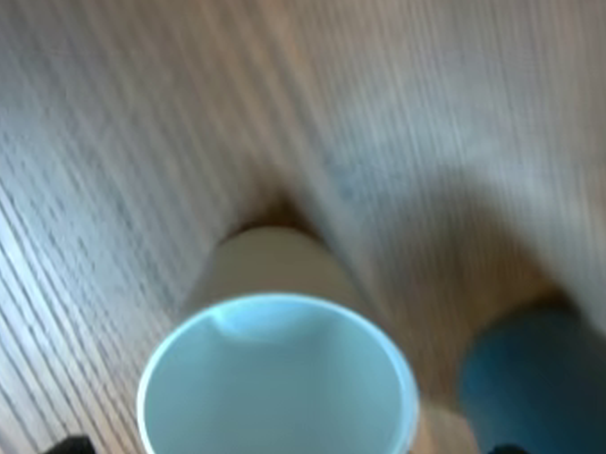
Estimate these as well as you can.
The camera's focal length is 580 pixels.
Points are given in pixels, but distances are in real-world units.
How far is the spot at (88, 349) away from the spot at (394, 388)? 138 mm
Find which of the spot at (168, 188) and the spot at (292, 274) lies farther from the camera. the spot at (168, 188)
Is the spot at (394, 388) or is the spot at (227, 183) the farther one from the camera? the spot at (227, 183)
